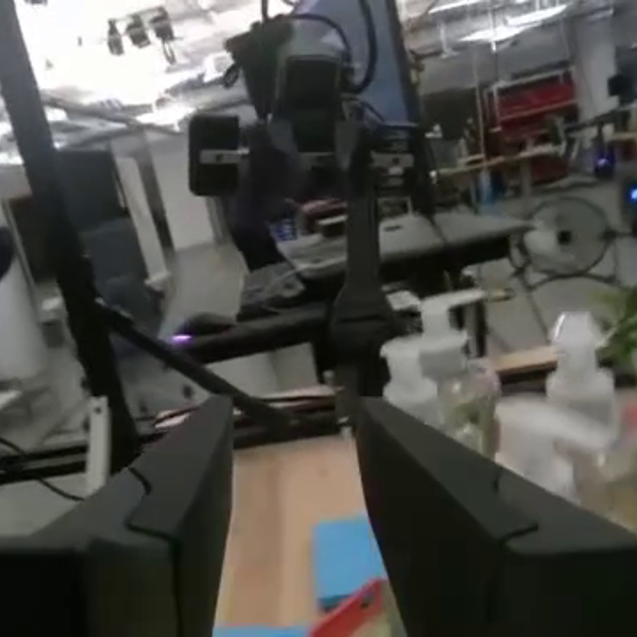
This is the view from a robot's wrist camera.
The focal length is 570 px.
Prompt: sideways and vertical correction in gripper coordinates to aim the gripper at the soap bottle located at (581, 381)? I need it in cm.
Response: 14.2 to the right and 5.7 down

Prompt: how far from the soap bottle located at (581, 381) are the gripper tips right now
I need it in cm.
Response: 20.3

